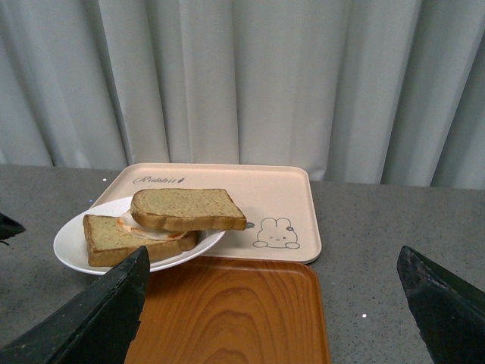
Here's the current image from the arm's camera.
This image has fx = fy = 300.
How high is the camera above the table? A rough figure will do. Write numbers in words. Thirty-one centimetres.
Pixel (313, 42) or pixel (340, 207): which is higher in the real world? Pixel (313, 42).
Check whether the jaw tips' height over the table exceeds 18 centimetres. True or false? True.
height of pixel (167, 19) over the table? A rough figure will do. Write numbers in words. Twenty-eight centimetres.
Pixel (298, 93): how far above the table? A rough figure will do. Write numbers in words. Seventeen centimetres.
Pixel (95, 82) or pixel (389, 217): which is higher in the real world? Pixel (95, 82).
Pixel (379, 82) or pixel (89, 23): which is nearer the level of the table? Pixel (379, 82).
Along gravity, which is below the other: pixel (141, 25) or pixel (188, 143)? Pixel (188, 143).
